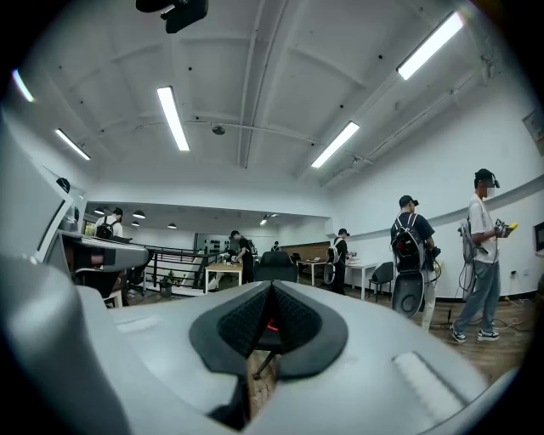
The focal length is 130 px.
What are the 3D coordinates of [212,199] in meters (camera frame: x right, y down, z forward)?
(-1.461, -0.472, 3.050)

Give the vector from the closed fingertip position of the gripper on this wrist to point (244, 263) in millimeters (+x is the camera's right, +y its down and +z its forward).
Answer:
(-674, 1117, 3032)

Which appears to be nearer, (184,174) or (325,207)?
(184,174)

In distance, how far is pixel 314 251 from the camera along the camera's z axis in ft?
15.810

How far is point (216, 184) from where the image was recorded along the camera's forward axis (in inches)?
124.27

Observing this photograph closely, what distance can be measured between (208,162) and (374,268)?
5.064 metres

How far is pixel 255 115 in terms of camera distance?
1909 millimetres

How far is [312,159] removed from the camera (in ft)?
9.737

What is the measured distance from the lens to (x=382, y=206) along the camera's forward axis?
2335 millimetres

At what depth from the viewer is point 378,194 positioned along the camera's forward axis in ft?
7.980

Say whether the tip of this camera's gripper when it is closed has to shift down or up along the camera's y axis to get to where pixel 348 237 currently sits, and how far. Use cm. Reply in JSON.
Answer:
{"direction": "down", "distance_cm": 51.1}

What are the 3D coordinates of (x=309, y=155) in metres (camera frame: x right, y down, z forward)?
(0.980, -1.576, 3.000)

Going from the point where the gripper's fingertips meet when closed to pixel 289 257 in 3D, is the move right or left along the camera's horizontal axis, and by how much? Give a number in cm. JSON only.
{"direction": "right", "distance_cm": 21.9}

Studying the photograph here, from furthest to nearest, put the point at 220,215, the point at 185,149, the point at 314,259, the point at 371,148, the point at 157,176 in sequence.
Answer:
the point at 220,215
the point at 314,259
the point at 157,176
the point at 371,148
the point at 185,149

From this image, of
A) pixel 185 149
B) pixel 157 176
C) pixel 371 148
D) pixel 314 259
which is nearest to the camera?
pixel 185 149

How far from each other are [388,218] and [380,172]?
3.577 feet

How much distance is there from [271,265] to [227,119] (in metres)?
2.737

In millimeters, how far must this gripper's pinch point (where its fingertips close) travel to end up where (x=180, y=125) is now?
2344

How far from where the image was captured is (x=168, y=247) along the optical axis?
4613 mm

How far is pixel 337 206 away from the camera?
371.5 cm

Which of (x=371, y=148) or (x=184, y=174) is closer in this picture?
(x=371, y=148)

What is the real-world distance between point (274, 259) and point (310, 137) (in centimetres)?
260.1

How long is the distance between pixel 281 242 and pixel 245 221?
1.859 m

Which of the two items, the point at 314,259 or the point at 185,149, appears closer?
the point at 185,149

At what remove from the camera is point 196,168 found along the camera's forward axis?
310.6cm

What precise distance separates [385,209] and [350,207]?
1.013 m

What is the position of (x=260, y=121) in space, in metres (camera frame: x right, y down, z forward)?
(-0.192, -1.760, 2.005)
